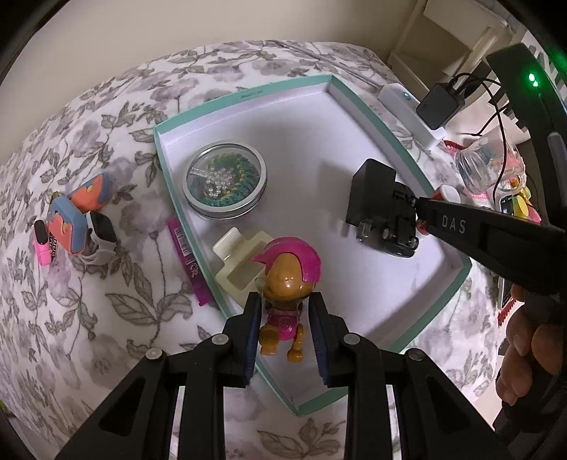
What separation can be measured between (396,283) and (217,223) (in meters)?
0.172

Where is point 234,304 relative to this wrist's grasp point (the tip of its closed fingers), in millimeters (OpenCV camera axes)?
(-38, 14, 34)

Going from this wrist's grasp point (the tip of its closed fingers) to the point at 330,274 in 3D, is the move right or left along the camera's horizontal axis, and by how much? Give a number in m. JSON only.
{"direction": "right", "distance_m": 0.041}

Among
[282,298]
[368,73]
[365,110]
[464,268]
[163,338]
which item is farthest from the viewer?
[368,73]

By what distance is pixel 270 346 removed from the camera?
4.11 inches

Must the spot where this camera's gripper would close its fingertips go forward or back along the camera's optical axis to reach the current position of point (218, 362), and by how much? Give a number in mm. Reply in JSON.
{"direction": "back", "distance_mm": 64}

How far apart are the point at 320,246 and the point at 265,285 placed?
85 mm

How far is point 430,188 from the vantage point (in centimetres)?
18.8

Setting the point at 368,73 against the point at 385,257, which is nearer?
the point at 385,257

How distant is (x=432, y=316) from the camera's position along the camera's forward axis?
15.2 cm

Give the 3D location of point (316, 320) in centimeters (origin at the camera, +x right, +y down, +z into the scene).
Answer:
(1.5, 3.5, 9.3)

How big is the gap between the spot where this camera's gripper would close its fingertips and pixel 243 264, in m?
0.039

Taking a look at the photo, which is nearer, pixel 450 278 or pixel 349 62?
pixel 450 278

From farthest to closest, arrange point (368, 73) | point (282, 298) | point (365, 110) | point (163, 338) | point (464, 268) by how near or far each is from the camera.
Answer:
point (368, 73) → point (365, 110) → point (464, 268) → point (163, 338) → point (282, 298)

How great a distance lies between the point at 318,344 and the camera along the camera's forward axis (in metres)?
0.085

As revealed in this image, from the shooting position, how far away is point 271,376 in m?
0.155

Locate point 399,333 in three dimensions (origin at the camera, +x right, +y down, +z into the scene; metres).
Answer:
(0.107, 0.083, 0.166)

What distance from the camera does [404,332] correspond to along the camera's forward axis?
0.163m

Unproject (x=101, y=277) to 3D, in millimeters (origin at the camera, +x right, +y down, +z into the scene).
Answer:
(-178, 34, 158)

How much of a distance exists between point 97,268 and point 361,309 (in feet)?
0.842

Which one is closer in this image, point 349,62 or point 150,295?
point 150,295

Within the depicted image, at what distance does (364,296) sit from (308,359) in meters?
0.073

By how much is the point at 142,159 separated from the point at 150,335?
0.593ft

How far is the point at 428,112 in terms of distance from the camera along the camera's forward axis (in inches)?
8.06

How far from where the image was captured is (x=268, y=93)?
0.689ft

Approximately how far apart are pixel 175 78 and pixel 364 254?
0.354 m

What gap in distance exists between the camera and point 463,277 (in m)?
0.169
